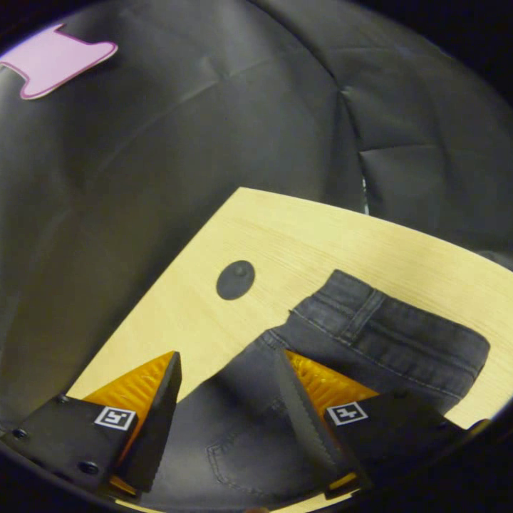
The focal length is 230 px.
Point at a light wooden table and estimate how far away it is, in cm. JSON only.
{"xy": [309, 227], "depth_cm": 24.3}
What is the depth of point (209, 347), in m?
0.228
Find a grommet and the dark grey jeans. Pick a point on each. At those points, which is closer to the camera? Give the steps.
Grommet: pixel (234, 279), depth ≈ 26.5 cm
Dark grey jeans: pixel (393, 335), depth ≈ 11.8 cm
Depths: 11.8 < 26.5
Closer to the camera: dark grey jeans
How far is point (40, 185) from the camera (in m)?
0.217
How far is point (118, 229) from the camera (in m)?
0.321
